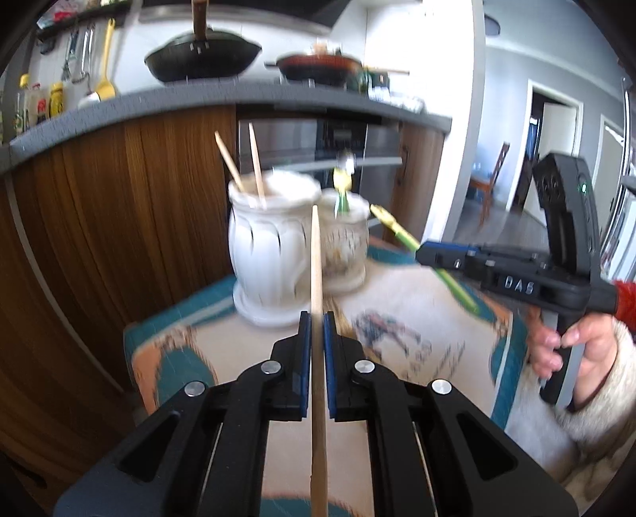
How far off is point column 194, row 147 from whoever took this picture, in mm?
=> 376 millimetres
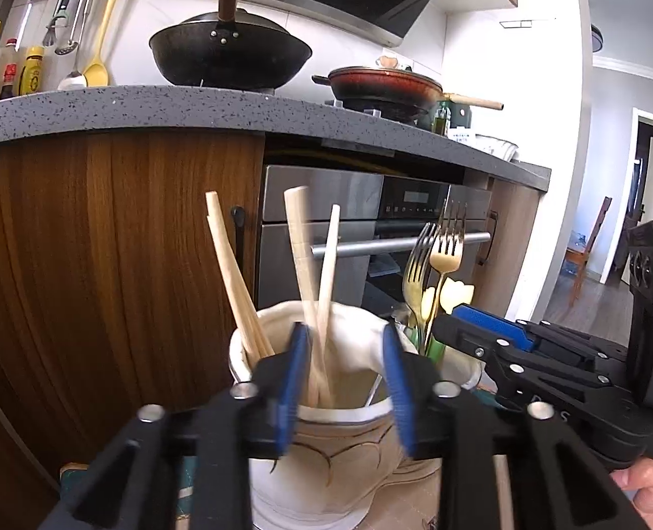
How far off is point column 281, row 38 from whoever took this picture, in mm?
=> 457 millimetres
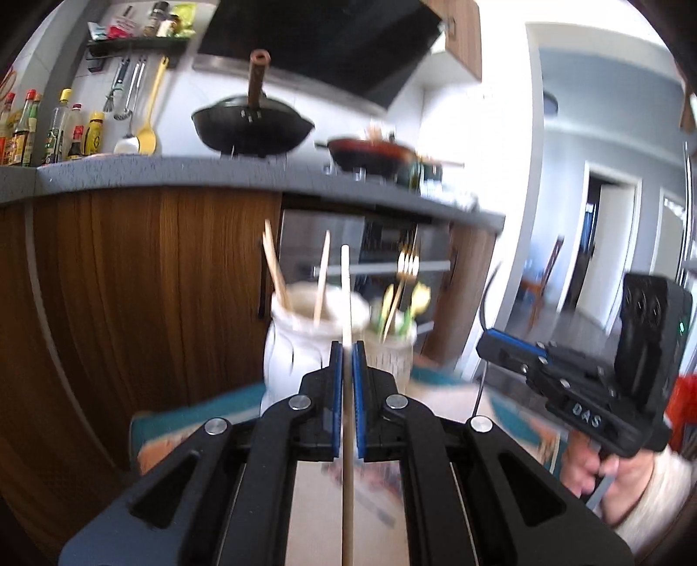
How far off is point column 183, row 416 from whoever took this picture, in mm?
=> 235 millimetres
